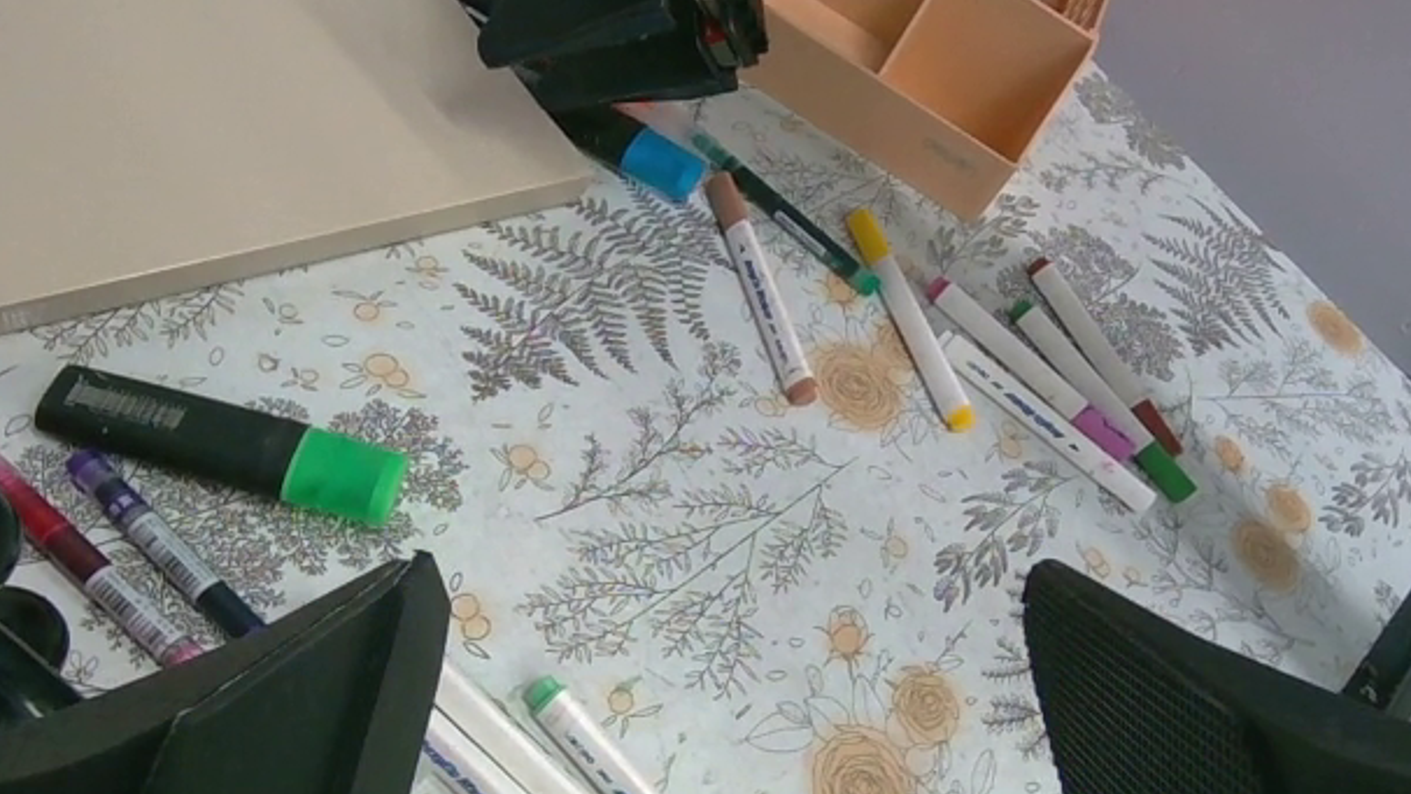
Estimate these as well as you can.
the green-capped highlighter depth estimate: 30 cm
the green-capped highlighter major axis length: 11 cm
